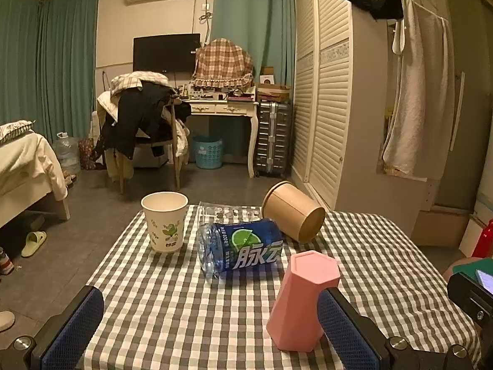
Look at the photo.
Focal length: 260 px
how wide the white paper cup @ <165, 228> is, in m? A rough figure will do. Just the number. 0.06
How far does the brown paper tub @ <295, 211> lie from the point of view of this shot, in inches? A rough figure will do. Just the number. 16
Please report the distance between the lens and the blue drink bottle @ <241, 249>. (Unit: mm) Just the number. 327
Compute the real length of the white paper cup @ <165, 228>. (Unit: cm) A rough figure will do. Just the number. 10
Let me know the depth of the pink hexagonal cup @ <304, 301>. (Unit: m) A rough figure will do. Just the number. 0.21
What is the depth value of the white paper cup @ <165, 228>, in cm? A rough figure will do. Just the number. 37
